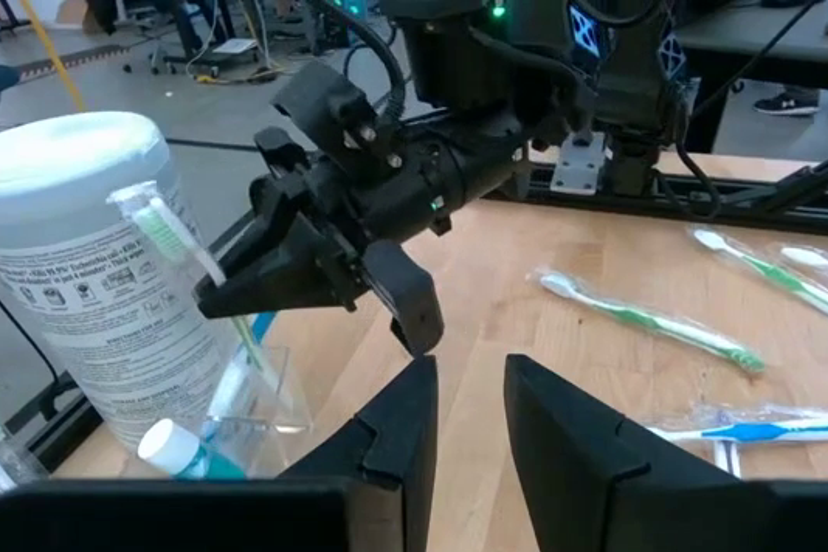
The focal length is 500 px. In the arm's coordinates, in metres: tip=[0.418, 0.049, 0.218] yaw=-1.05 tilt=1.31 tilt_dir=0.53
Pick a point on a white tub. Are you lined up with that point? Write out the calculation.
White tub: pixel (76, 265)
Going straight down, the gripper lands: below the image
Offset right in the image ≈ -0.184 m
Offset up in the image ≈ 0.129 m
Image right, in the arm's axes = (cos(yaw), sin(yaw)) = (cos(-1.05), sin(-1.05)) = (0.498, -0.867)
Image up, in the arm's axes = (-sin(yaw), cos(yaw)) = (0.867, 0.498)
Move = offset right × image right + offset up × image up = -0.184 × (0.498, -0.867) + 0.129 × (0.867, 0.498) = (0.020, 0.224) m
Goal = tip + move = (0.418, 0.049) + (0.020, 0.224) = (0.438, 0.273) m
Distance to move = √(0.020² + 0.224²) = 0.225 m
Lined up (within 0.02 m)? 0.225 ≥ 0.02, so no
